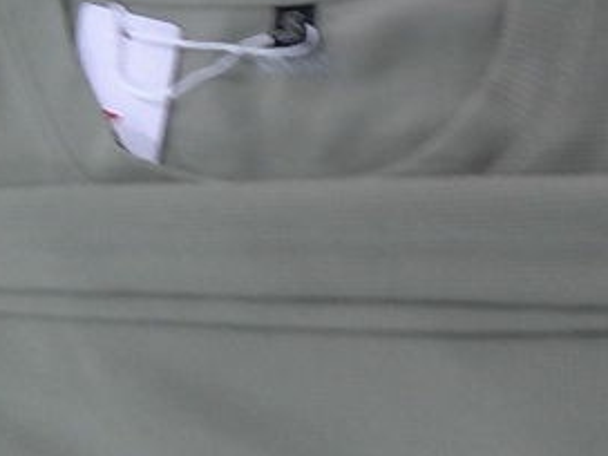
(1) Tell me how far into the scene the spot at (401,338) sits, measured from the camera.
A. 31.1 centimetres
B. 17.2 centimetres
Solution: A
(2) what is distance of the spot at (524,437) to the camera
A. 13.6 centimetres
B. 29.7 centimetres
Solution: B
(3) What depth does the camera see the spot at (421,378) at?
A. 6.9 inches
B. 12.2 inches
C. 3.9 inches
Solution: B
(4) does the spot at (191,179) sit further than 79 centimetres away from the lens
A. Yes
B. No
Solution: B
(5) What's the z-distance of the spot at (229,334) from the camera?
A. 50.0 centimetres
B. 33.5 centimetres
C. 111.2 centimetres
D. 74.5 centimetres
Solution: B
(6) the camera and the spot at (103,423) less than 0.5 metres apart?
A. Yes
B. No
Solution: A
